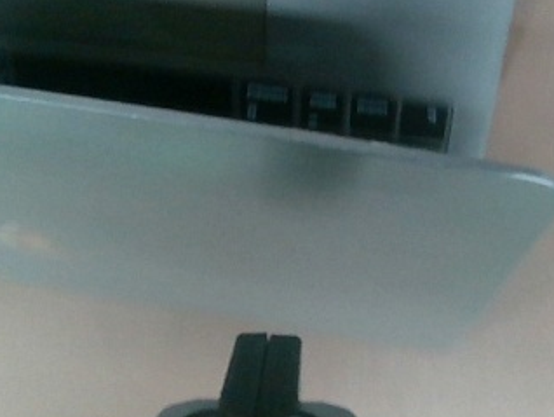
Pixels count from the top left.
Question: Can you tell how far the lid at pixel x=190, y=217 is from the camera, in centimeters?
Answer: 23.6 cm

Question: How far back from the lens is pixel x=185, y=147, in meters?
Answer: 0.193 m

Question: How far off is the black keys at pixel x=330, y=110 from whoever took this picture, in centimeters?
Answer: 24.9 cm

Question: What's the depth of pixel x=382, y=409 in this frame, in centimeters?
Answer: 34.7 cm

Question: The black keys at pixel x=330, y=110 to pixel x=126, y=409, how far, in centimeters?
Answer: 22.7 cm

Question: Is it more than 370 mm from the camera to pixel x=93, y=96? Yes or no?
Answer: no

